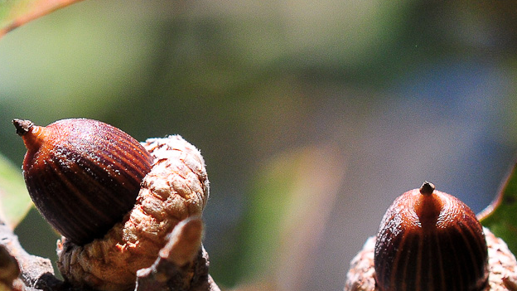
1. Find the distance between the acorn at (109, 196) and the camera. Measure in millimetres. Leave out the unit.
77
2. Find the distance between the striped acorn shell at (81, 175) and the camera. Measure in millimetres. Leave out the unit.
77
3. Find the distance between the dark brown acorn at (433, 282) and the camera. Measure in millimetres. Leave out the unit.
79
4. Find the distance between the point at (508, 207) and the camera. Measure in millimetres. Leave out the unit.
99
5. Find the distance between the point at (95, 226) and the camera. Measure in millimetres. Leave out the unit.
78
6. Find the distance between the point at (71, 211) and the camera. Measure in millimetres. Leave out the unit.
77
